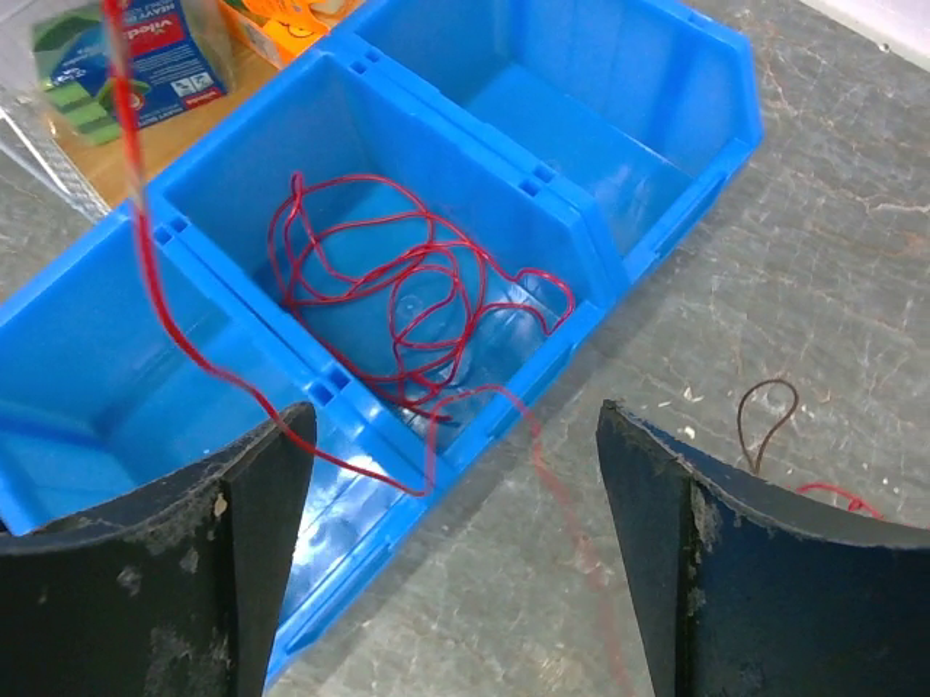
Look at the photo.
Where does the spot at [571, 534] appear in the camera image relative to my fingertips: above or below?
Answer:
below
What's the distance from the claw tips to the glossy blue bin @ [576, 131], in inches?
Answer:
~14.1 inches
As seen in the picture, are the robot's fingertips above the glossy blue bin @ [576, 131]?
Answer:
no
